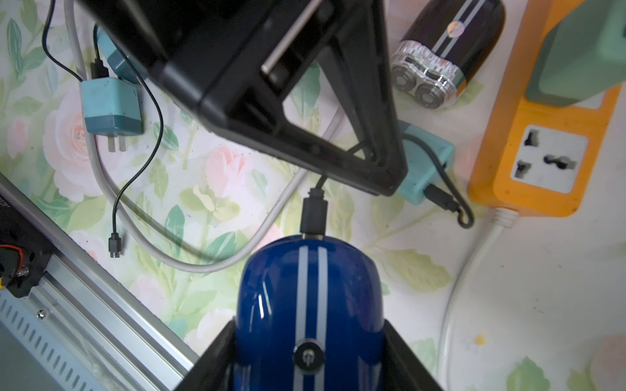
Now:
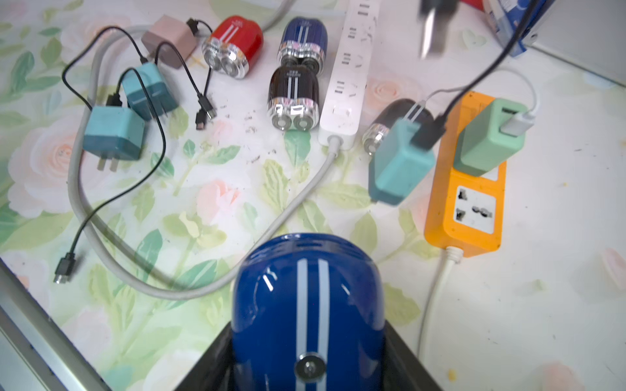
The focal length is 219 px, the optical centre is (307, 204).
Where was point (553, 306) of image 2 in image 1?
out of view
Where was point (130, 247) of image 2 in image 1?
[159, 224]
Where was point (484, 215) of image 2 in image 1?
[562, 166]
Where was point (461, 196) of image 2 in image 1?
[529, 142]
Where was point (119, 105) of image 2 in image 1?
[105, 73]
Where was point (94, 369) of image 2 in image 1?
[160, 319]
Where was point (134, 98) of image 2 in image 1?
[115, 62]
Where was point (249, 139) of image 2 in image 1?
hidden
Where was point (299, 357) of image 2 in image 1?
moved
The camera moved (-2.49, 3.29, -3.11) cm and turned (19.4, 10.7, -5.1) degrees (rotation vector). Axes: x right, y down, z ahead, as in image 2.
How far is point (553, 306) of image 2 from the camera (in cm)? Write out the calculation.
In image 1: out of view, so can't triangulate
Depth ≈ 19.8 cm
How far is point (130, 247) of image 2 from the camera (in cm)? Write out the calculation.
In image 1: (159, 224)
Lens distortion: small
Without the rotation = (159, 224) rotated by (-19.4, -10.7, 5.1) degrees = (65, 296)
Parallax in x = 65 − 130 = -65 px
Pixels from centre = 65 − 307 = -242 px
Depth = (focal length × move right − pixels from centre × move ahead) / parallax = (219 × (-2.49) − (-242) × (-3.11)) / (-65) = (-545.31 − 752.62) / (-65) = -1297.93 / (-65) = 20.0 cm
